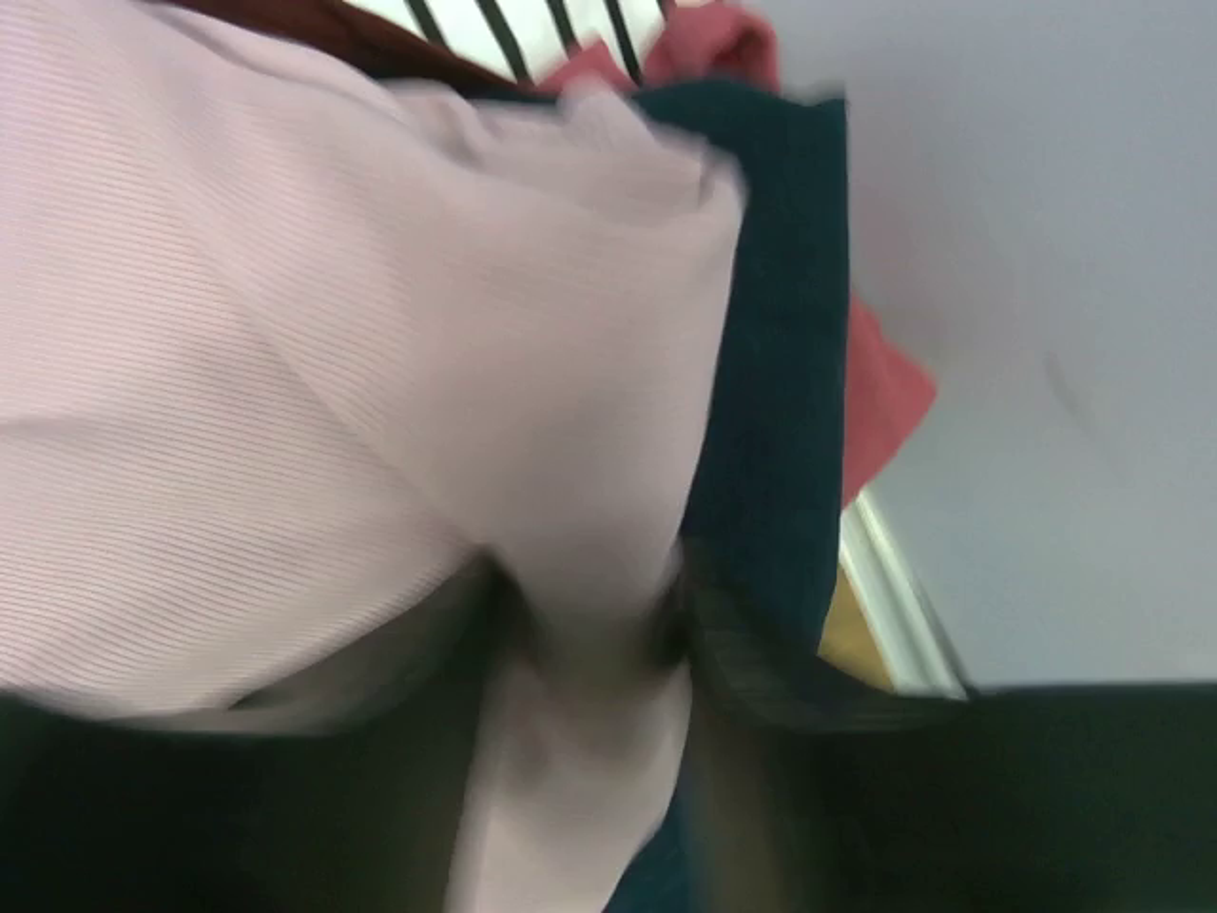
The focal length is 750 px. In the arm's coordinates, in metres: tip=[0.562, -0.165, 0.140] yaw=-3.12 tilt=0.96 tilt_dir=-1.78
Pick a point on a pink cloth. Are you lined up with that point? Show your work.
Pink cloth: pixel (708, 38)
Where the gripper would land if it went straight down: (585, 559)
Error right in the picture ≈ 0.048 m
Error up in the picture ≈ 0.140 m
Picture right, in the arm's axes = (cos(yaw), sin(yaw)) = (cos(-3.12), sin(-3.12)) = (-1.000, -0.022)
Picture up, in the arm's axes = (-sin(yaw), cos(yaw)) = (0.022, -1.000)
Move = error right × picture right + error up × picture up = 0.048 × (-1.000, -0.022) + 0.140 × (0.022, -1.000) = (-0.045, -0.141) m
New position = tip + move = (0.562, -0.165) + (-0.045, -0.141) = (0.517, -0.306) m
Distance to move = √((-0.045)² + (-0.141)²) = 0.148 m
Lined up (within 0.02 m)? 0.148 ≥ 0.02, so no
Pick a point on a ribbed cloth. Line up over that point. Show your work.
Ribbed cloth: pixel (339, 333)
Where the gripper would land if it went straight down: (585, 559)
Error right in the picture ≈ -0.045 m
Error up in the picture ≈ 0.040 m
Picture right, in the arm's axes = (cos(yaw), sin(yaw)) = (cos(-3.12), sin(-3.12)) = (-1.000, -0.022)
Picture up, in the arm's axes = (-sin(yaw), cos(yaw)) = (0.022, -1.000)
Move = error right × picture right + error up × picture up = -0.045 × (-1.000, -0.022) + 0.040 × (0.022, -1.000) = (0.046, -0.039) m
New position = tip + move = (0.562, -0.165) + (0.046, -0.039) = (0.608, -0.204) m
Distance to move = √(0.046² + (-0.039)²) = 0.060 m
Lined up before moving (within 0.02 m)? 0.060 ≥ 0.02, so no
